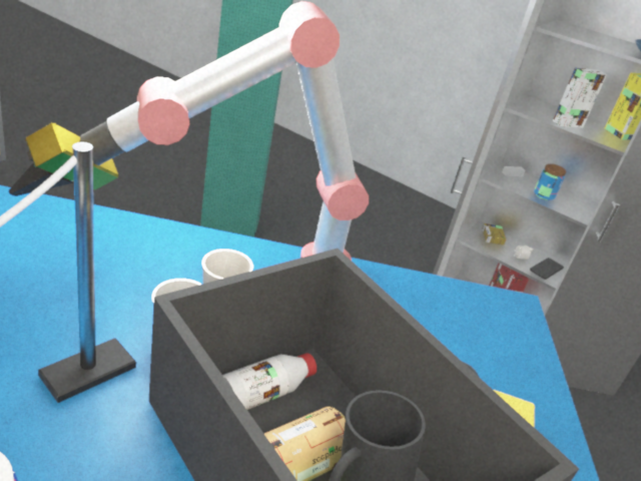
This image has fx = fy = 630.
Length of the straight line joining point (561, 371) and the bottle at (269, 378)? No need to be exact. 473 millimetres
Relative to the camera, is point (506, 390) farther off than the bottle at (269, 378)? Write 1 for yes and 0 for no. 1
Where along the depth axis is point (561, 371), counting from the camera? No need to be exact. 983 millimetres
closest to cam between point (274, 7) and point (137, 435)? point (137, 435)
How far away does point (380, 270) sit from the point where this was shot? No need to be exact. 1116 millimetres
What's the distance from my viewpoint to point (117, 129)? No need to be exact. 814 millimetres
